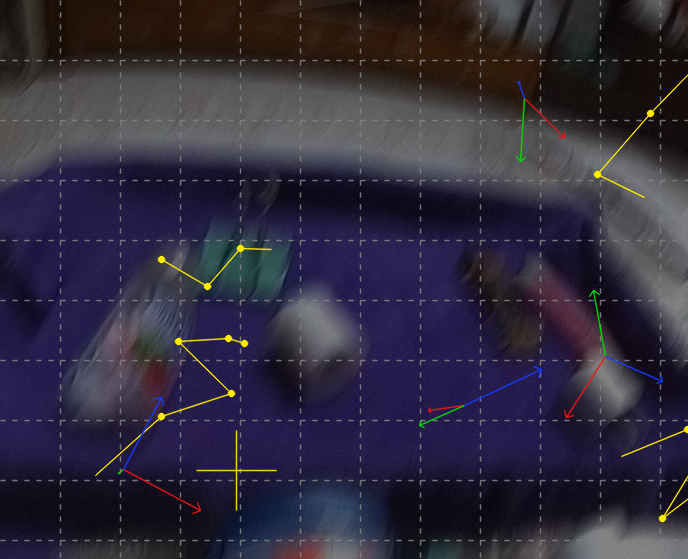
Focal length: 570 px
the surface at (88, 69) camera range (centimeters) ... 182.1
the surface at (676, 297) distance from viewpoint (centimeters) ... 39.7
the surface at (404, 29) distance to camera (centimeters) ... 196.9
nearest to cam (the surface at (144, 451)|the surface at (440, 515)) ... surface at (144, 451)
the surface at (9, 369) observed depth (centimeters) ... 18.5
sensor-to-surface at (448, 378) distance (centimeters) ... 25.7
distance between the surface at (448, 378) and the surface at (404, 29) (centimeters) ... 198.0
